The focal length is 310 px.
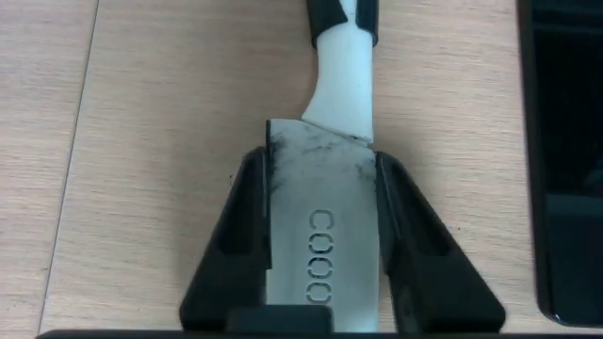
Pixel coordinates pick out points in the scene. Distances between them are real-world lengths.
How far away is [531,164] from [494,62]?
0.048m

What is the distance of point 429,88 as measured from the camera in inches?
5.27

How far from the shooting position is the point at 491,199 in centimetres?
13.2

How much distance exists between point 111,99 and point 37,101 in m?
0.032

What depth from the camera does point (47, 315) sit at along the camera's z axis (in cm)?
12.4

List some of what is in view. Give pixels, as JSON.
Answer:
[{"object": "white ceramic-looking knife", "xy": [325, 217]}]

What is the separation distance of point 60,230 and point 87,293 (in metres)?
0.028

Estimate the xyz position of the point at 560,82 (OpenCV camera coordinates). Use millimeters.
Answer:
(115, -38, 135)

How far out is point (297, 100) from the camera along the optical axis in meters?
0.133

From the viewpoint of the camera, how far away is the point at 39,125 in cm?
12.9

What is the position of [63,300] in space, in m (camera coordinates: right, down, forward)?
(-0.097, 0.054, 0.125)

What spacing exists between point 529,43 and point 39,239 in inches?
8.96

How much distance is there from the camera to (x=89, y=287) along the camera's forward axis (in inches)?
4.92

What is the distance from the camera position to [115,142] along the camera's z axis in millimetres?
129

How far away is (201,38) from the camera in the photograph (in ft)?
0.430
